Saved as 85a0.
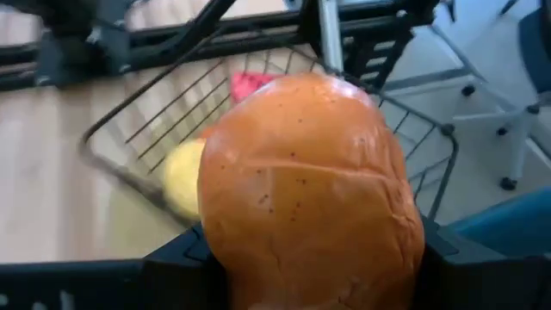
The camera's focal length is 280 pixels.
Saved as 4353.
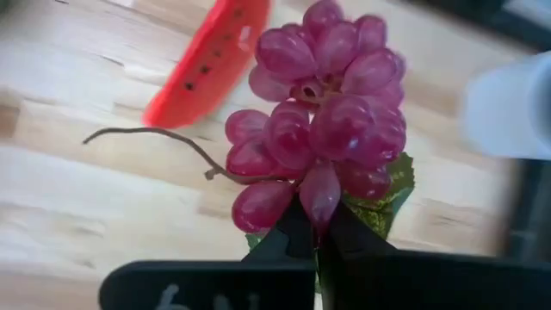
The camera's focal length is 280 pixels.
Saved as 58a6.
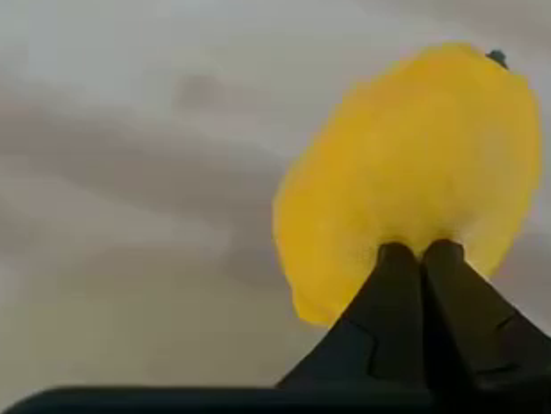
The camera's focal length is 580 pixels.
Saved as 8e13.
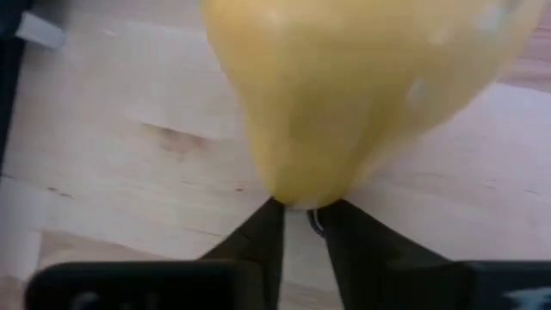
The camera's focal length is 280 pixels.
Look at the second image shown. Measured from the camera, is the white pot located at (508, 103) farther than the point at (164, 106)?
Yes
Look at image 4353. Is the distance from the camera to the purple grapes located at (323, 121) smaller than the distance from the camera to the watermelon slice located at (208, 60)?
Yes
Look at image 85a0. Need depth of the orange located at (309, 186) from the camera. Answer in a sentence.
The depth of the orange located at (309, 186) is 5.9 cm.
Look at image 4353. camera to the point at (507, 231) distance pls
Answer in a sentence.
In camera coordinates, the point at (507, 231) has a depth of 30.7 cm.
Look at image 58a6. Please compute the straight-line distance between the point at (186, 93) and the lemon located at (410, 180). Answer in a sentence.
The vector from the point at (186, 93) to the lemon located at (410, 180) has a length of 14.4 cm.
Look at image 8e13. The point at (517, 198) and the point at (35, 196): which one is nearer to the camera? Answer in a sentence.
Looking at the point at (517, 198) and the point at (35, 196), what sits nearer the lens is the point at (517, 198).
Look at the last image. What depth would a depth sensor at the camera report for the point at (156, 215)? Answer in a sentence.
The distance from the camera to the point at (156, 215) is 12.3 cm.
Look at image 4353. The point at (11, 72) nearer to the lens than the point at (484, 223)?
Yes
